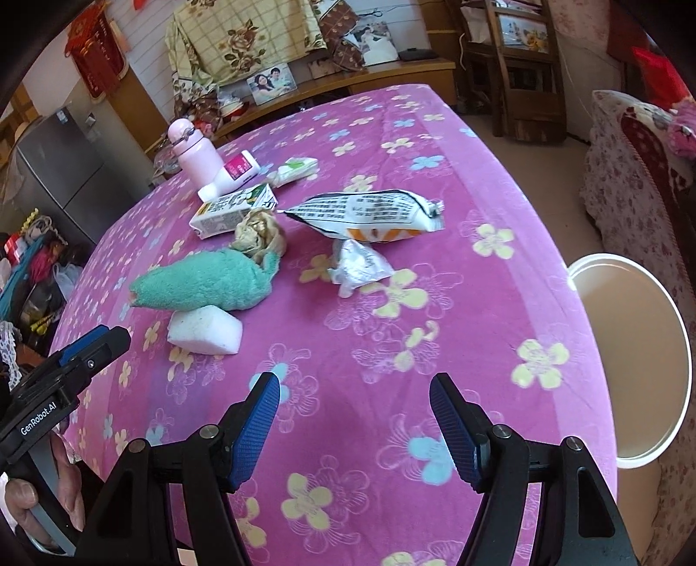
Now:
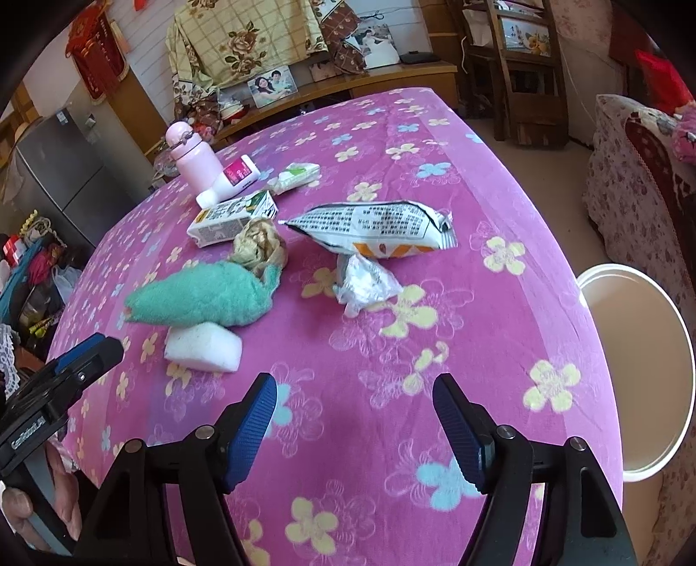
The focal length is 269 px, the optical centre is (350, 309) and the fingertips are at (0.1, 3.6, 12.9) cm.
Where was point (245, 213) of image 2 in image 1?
[246, 205]
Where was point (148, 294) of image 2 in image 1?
[153, 279]
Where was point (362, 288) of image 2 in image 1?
[355, 270]
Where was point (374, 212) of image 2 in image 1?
[367, 200]
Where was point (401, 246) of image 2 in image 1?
[392, 230]
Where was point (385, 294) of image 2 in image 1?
[377, 275]
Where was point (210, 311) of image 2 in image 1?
[212, 294]
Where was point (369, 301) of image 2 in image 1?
[361, 281]
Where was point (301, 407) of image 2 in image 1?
[297, 385]
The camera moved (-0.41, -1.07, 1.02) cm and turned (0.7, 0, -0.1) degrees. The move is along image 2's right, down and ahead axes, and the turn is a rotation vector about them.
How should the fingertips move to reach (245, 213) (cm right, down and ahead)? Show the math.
In image 1: (246, 205)
Lens distortion: too large to triangulate
Depth by eye ≈ 26.2 cm
Right of the camera ≈ -11.4 cm
Down from the camera ≈ -10.4 cm
Offset = (right, down, depth) − fingertips = (-11.4, -10.4, 26.2) − (0.1, 3.6, 12.9) = (-11.5, -14.0, 13.3) cm
Between the fingers? no
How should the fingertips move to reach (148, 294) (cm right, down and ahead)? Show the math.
In image 1: (153, 279)
Lens distortion: too large to triangulate
Depth by eye ≈ 15.3 cm
Right of the camera ≈ -14.5 cm
Down from the camera ≈ -1.1 cm
Offset = (right, down, depth) − fingertips = (-14.5, -1.1, 15.3) − (0.1, 3.6, 12.9) = (-14.6, -4.7, 2.4) cm
Between the fingers? no
